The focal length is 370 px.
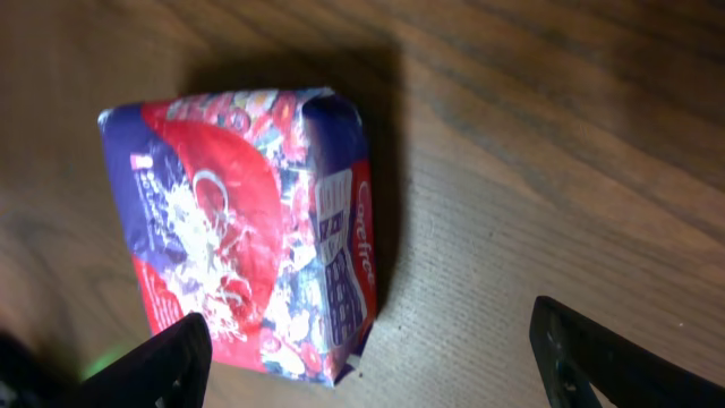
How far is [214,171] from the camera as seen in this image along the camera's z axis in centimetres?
14.5

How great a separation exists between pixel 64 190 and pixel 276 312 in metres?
0.244

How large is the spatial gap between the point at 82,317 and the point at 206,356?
330 millimetres

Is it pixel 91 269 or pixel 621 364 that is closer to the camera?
pixel 621 364

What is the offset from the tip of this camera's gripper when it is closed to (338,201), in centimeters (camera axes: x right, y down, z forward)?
(-0.8, -3.5, 5.3)

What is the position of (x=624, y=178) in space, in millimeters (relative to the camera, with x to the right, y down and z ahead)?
(105, -9, 143)

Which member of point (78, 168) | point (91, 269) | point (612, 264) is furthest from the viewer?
point (91, 269)

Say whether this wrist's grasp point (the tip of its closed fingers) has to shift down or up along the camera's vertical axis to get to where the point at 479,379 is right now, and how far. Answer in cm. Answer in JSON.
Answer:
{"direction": "down", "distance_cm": 5.9}

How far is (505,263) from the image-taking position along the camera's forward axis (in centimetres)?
17.1

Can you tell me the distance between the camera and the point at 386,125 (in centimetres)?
17.3

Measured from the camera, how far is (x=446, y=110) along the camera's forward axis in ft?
0.529

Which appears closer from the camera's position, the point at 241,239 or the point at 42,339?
the point at 241,239

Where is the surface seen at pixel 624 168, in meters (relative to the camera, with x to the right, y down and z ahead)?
(0.104, -0.013, 0.142)

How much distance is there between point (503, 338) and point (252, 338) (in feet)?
0.397

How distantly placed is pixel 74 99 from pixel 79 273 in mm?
152

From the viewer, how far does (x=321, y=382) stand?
161 millimetres

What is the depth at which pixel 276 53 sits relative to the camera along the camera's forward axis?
18.4 centimetres

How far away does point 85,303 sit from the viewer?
322 mm

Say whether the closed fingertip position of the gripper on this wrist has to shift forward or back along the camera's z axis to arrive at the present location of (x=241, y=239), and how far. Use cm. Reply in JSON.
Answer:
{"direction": "forward", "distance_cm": 5.2}

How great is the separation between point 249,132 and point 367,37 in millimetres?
70

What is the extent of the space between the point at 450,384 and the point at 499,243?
0.089 meters

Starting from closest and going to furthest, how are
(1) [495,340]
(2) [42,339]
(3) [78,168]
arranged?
(1) [495,340], (3) [78,168], (2) [42,339]

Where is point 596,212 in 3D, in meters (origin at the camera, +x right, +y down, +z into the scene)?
(0.098, 0.004, 0.151)

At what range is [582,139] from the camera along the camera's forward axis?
14.5cm

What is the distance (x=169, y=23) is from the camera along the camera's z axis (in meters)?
0.203

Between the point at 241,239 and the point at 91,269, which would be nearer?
the point at 241,239

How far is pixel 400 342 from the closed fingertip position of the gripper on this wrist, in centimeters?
12.2
